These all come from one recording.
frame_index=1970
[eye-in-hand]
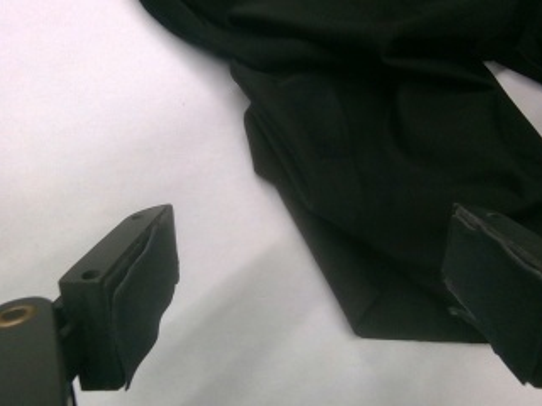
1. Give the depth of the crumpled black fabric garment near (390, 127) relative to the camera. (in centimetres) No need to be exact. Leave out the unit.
17
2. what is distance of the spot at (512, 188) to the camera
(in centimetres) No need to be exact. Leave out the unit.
16
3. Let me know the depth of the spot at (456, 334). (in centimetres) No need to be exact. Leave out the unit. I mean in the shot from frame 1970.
13
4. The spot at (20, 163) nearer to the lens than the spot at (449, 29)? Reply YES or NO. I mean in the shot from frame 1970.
YES
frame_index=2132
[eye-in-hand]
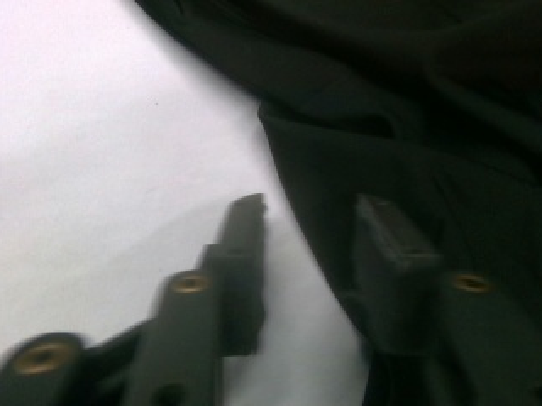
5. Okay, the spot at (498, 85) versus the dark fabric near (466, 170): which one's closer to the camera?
dark fabric near (466, 170)
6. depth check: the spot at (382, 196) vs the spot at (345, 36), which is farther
spot at (345, 36)
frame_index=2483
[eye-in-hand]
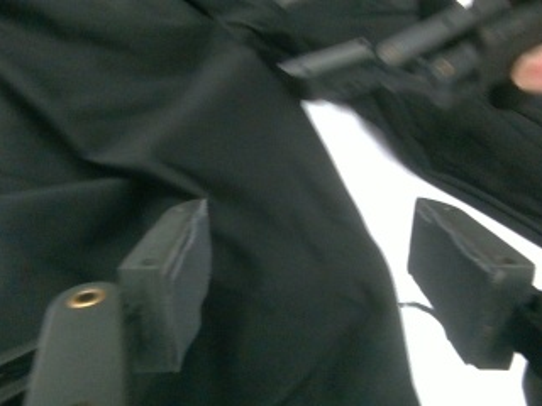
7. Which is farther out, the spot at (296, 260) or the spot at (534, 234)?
spot at (534, 234)
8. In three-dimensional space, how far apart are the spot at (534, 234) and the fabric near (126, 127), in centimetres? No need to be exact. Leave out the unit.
25
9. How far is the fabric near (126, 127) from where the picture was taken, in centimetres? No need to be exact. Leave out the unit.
18
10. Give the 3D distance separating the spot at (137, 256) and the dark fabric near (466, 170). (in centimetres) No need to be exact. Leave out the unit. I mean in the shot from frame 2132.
11
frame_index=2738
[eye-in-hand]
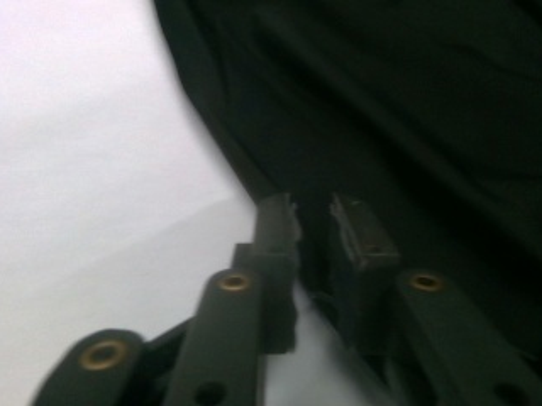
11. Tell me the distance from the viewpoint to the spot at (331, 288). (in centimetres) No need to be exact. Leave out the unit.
9
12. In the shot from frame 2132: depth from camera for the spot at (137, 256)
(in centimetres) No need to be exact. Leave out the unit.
11
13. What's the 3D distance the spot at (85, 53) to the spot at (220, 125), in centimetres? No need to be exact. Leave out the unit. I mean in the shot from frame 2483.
8
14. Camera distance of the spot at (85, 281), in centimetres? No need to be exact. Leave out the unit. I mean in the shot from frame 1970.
6
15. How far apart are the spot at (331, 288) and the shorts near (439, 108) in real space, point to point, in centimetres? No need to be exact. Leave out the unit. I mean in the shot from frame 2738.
8
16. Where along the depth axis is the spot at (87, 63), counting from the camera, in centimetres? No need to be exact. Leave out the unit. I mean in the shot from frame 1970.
19
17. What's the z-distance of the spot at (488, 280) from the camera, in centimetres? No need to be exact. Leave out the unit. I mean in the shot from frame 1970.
7
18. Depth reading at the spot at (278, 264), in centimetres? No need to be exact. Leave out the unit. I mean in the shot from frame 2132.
11
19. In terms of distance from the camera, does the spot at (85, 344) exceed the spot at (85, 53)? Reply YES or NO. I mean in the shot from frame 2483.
NO
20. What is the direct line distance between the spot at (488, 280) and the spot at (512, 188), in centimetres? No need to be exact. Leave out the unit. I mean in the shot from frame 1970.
11
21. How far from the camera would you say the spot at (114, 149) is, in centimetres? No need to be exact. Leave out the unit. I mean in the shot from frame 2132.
12
